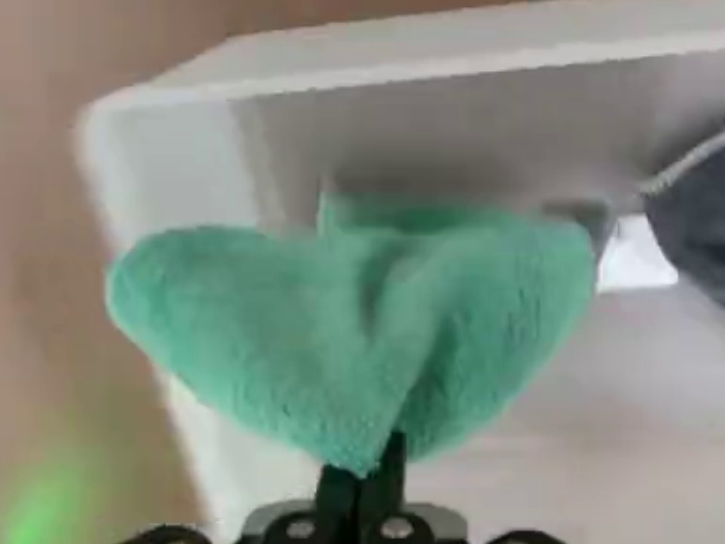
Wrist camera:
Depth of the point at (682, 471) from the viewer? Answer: The depth is 13.6 inches.
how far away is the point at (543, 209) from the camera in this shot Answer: Approximately 11.9 inches.
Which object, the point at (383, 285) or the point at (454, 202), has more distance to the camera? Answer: I think the point at (454, 202).
